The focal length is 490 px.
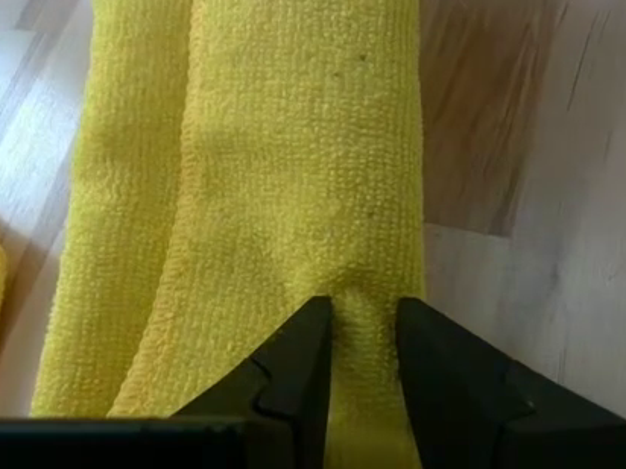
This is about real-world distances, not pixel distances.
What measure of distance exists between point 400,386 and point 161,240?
73 mm

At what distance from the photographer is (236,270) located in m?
0.122

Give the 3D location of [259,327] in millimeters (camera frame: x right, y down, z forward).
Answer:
(-13, 22, 118)

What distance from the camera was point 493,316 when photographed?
115 mm

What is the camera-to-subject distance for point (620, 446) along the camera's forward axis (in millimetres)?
38

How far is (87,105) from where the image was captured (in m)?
0.139

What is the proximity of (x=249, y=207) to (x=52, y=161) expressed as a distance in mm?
87

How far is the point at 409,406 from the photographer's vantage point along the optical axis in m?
0.091

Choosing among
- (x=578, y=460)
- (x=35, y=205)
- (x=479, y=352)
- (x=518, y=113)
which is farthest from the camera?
(x=35, y=205)

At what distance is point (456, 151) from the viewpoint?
0.432 feet

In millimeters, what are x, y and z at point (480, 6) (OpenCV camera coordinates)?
(50, -68, 146)

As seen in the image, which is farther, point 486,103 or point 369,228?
point 486,103

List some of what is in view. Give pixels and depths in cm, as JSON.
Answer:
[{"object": "folded yellow towel", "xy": [292, 157], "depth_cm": 12.0}]

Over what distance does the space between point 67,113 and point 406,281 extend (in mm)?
137

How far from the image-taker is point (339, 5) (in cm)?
12.1

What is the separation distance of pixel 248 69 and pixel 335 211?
0.153ft

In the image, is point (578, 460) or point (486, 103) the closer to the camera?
point (578, 460)

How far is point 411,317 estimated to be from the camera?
92 mm
